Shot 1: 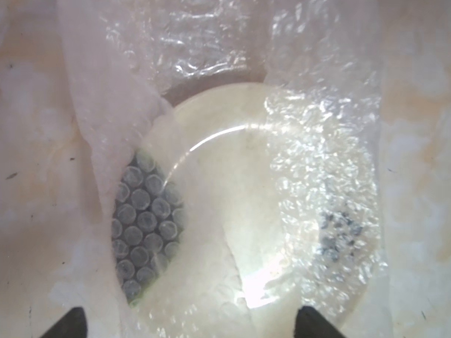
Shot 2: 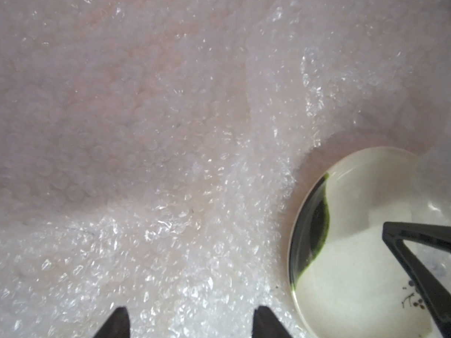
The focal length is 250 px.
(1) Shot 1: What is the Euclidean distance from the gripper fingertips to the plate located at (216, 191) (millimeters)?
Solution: 72 mm
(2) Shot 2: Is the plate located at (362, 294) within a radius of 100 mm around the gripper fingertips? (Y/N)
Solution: N
